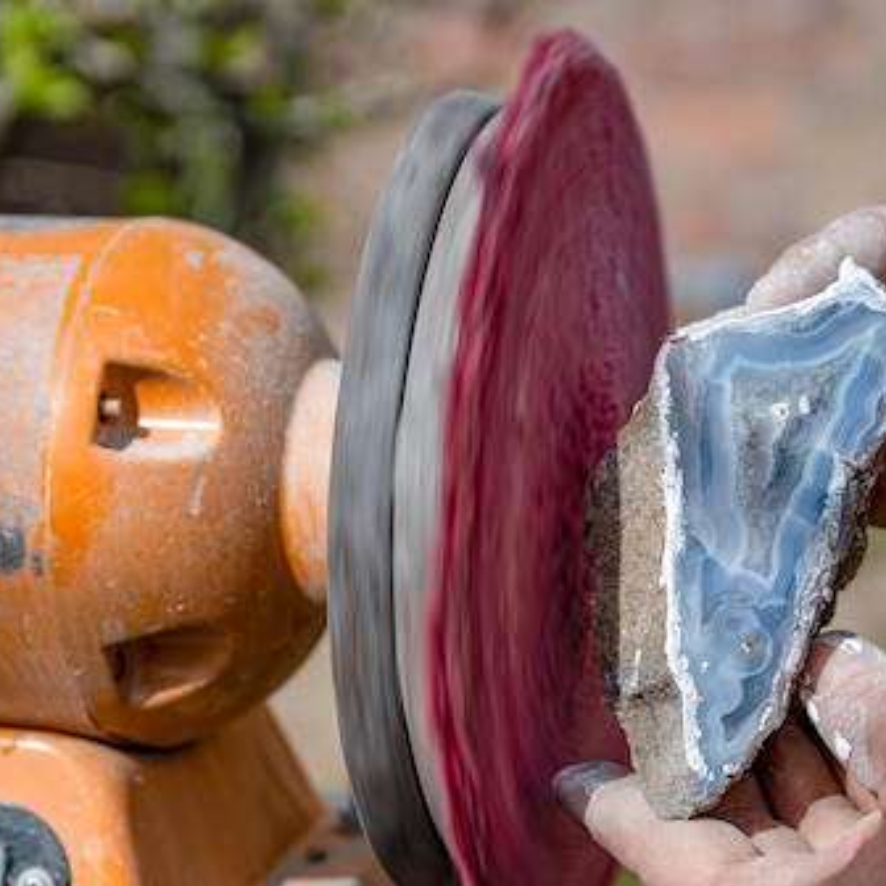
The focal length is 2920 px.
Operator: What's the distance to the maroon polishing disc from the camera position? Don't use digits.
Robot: sixty centimetres
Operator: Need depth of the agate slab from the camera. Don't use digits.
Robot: sixty centimetres
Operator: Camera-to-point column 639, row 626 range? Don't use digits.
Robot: sixty-one centimetres
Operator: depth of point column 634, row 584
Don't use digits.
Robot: sixty-one centimetres
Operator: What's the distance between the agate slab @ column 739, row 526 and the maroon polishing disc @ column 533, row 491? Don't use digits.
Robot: four centimetres
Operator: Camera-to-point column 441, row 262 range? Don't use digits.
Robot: fifty-six centimetres
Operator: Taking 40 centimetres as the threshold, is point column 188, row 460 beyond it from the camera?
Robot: yep
